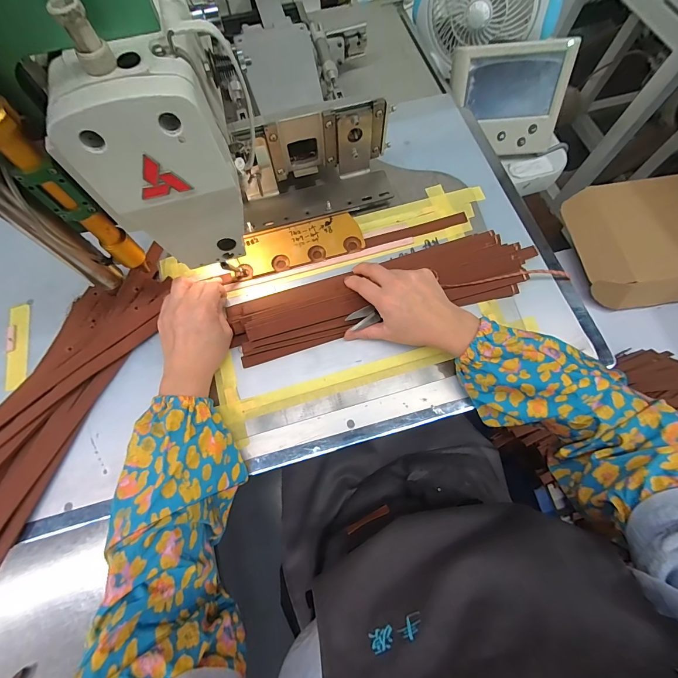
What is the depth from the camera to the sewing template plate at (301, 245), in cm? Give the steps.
Edge pixels: (237, 259), (361, 230)
Physical size parallel to the image plane ≈ 17.2 cm
Size in pixels = √((361 − 237)² + (259 − 230)²) = 127 px
Focal length ≈ 340 px
Distance = focal length × physical size / size in pixels = 340 × 17.2 / 127 = 46.0 cm
